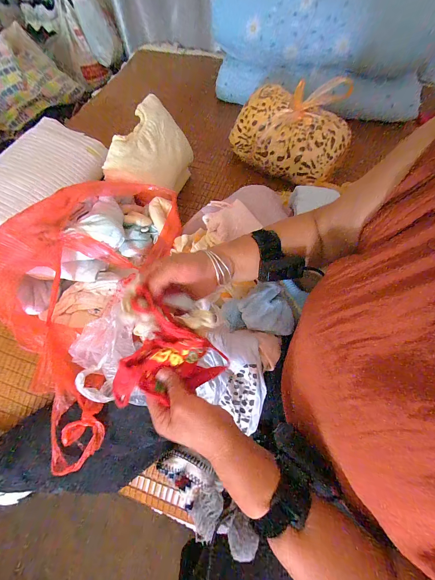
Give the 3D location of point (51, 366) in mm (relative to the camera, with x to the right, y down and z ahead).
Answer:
(-309, 141, 448)

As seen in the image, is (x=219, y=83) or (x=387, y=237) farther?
(x=219, y=83)

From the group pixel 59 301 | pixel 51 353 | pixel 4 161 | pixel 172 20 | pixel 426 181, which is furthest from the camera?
pixel 172 20

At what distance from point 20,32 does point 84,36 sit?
0.515 m

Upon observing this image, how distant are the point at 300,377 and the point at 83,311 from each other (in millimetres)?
446

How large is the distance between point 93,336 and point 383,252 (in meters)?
0.432

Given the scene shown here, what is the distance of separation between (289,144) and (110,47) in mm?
1513

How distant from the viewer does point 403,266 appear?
208 mm

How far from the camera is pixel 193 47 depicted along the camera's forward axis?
4.723 feet

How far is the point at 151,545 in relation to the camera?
3.337 ft

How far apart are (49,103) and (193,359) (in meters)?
1.481

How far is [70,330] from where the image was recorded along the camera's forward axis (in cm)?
46.3

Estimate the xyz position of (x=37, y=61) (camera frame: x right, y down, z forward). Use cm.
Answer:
(-79.7, -101.1, 106.9)

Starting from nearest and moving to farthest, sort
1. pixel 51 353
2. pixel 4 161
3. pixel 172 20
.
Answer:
1. pixel 51 353
2. pixel 4 161
3. pixel 172 20

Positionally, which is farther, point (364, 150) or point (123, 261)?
point (364, 150)

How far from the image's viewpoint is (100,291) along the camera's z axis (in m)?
0.530

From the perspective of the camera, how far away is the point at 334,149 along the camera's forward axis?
2.261 feet

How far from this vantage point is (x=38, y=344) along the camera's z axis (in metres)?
0.447

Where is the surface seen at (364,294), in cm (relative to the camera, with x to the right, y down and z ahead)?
(14.1, 0.4, 23.1)

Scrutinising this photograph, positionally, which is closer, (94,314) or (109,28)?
(94,314)

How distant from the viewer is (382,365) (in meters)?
0.203

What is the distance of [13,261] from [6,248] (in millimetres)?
27

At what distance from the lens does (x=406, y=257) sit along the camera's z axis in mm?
208
